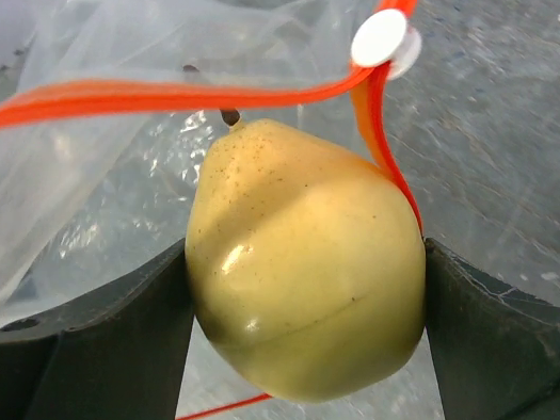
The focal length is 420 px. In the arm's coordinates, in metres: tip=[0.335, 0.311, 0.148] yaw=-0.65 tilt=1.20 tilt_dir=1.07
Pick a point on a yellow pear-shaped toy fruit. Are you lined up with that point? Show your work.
Yellow pear-shaped toy fruit: at (306, 256)
Where the gripper would land if it went straight down: (309, 243)
Offset right in the image ≈ 0.017 m
Offset up in the image ≈ -0.011 m
Image right, in the arm's axes = (cos(yaw), sin(yaw)) = (cos(-0.65), sin(-0.65)) = (0.796, -0.605)
Image up, in the arm's axes = (-sin(yaw), cos(yaw)) = (0.605, 0.796)
Move = offset right · image right + offset up · image up = 0.017 · (0.796, -0.605) + (-0.011) · (0.605, 0.796) = (0.007, -0.019) m
Goal = tip + move = (0.335, 0.311) + (0.007, -0.019) = (0.342, 0.292) m
Length of the move = √(0.007² + (-0.019)²) = 0.02025 m
Lined up (within 0.02 m)? 0.02025 ≥ 0.02, so no
